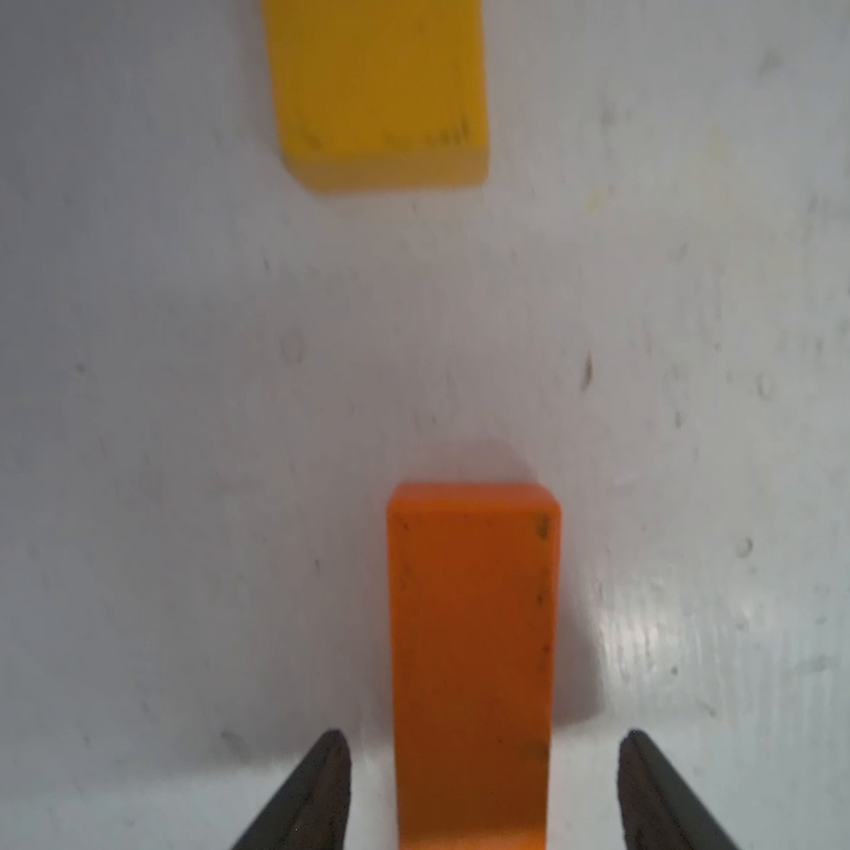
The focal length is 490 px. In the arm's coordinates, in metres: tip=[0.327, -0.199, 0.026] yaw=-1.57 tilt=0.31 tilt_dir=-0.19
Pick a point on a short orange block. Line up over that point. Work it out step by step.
Short orange block: pixel (469, 643)
Where the gripper would land: (459, 741)
Offset right in the picture ≈ 0.001 m
Offset up in the picture ≈ 0.026 m
Picture right, in the arm's axes = (cos(yaw), sin(yaw)) = (cos(-1.57), sin(-1.57)) = (0.001, -1.000)
Picture up, in the arm's axes = (-sin(yaw), cos(yaw)) = (1.000, 0.001)
Move = offset right * picture right + offset up * picture up = 0.001 * (0.001, -1.000) + 0.026 * (1.000, 0.001) = (0.026, -0.001) m
New position = tip + move = (0.327, -0.199) + (0.026, -0.001) = (0.353, -0.200) m
Distance to move = sqrt(0.026^2 + (-0.001)^2) = 0.026 m
Already lined up (within 0.02 m)? 0.026 >= 0.02, so no
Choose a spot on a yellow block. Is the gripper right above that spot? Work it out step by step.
Yellow block: pixel (379, 86)
Where the gripper would land: (459, 741)
Offset right in the picture ≈ -0.011 m
Offset up in the picture ≈ 0.101 m
Picture right, in the arm's axes = (cos(yaw), sin(yaw)) = (cos(-1.57), sin(-1.57)) = (0.001, -1.000)
Picture up, in the arm's axes = (-sin(yaw), cos(yaw)) = (1.000, 0.001)
Move = offset right * picture right + offset up * picture up = -0.011 * (0.001, -1.000) + 0.101 * (1.000, 0.001) = (0.101, 0.011) m
New position = tip + move = (0.327, -0.199) + (0.101, 0.011) = (0.428, -0.188) m
Distance to move = sqrt(0.101^2 + 0.011^2) = 0.102 m
Lined up (within 0.02 m)? 0.102 >= 0.02, so no
